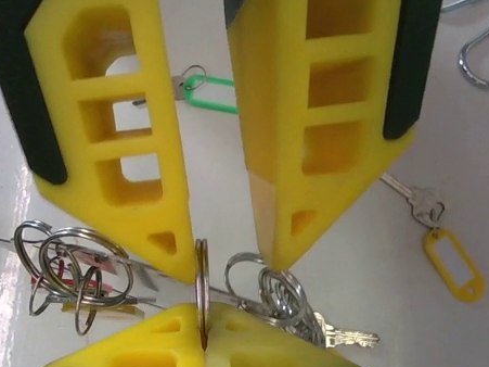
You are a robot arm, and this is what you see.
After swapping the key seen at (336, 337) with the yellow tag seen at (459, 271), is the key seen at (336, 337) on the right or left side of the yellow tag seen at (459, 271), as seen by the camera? Right
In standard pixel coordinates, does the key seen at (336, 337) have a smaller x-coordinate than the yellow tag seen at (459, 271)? Yes
